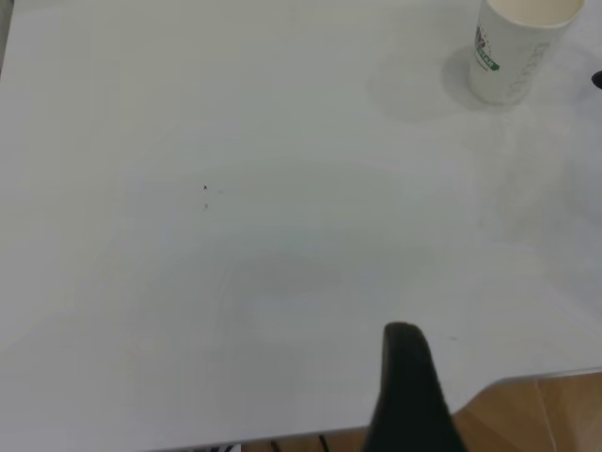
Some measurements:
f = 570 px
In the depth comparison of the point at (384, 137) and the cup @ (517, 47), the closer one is the cup @ (517, 47).
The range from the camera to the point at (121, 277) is 52.5 cm.
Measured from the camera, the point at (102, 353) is 49.5 cm away.
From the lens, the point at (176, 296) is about 51.5 cm away.
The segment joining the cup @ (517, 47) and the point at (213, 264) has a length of 32.7 cm.
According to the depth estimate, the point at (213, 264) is 52.8 cm from the camera.
